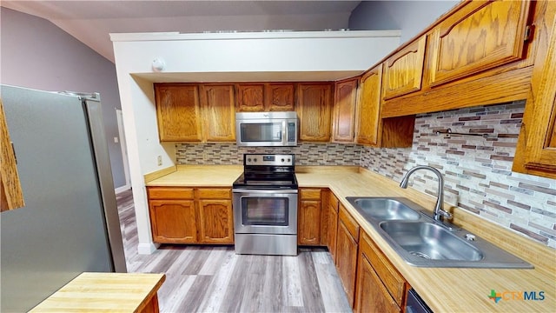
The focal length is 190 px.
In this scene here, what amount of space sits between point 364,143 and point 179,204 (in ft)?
7.10

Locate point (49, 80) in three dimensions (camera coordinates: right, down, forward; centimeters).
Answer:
(-379, -126, 310)

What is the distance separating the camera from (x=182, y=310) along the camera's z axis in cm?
154

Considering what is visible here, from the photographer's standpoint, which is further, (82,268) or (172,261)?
(172,261)

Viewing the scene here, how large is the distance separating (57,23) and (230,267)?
15.6 ft

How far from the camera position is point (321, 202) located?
2129 millimetres

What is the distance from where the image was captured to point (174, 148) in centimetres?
273

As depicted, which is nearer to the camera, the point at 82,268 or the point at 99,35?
the point at 82,268

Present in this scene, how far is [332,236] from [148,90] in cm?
270

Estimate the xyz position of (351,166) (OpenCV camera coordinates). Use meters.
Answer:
(1.04, 0.14, 2.65)

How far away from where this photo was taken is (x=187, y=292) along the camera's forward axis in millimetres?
1718

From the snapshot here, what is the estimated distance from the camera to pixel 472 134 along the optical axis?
3.52ft

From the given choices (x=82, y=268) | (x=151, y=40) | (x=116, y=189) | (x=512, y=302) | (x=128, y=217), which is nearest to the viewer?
(x=512, y=302)

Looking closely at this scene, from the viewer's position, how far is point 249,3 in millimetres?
2309

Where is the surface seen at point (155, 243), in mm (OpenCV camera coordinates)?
(-1520, 1080, 2316)

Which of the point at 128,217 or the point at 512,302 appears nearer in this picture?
the point at 512,302

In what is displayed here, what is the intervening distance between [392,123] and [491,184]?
0.74 meters

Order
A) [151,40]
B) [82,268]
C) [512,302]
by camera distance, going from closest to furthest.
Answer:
[512,302] < [82,268] < [151,40]

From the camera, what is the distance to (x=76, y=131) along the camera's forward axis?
804 millimetres

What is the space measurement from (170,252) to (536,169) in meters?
2.94

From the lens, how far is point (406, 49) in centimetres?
125

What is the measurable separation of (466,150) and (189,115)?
2.65m

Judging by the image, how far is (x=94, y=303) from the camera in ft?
2.19
